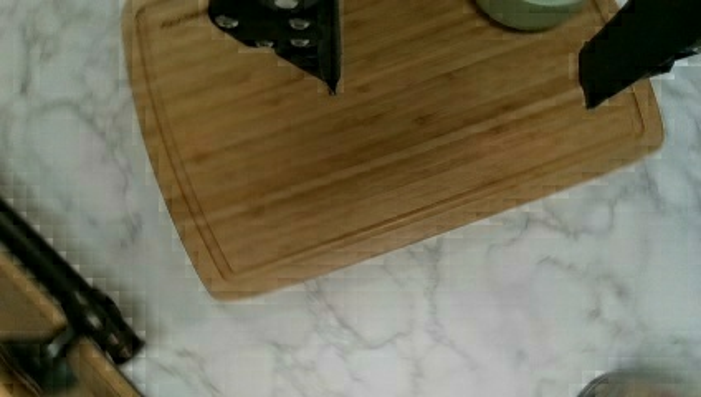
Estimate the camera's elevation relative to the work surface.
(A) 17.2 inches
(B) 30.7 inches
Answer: A
